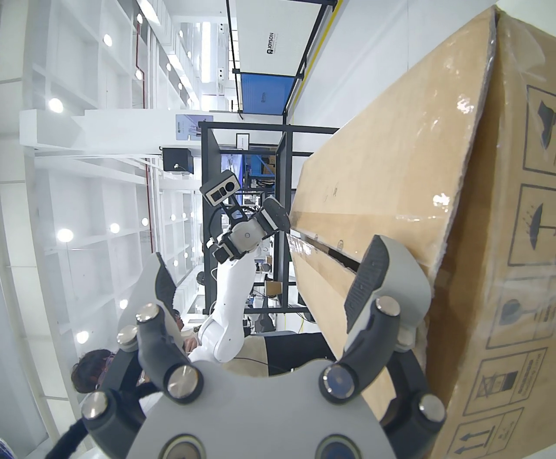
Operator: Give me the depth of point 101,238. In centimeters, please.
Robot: Approximately 345.9 cm.
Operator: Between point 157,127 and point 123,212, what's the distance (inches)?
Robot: Straight line: 73.1 in.
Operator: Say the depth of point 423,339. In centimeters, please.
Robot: It's 8.9 cm away.
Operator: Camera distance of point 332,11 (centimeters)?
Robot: It's about 204.3 cm away.
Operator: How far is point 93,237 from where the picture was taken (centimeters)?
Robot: Estimated at 329.2 cm.
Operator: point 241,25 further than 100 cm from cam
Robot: yes
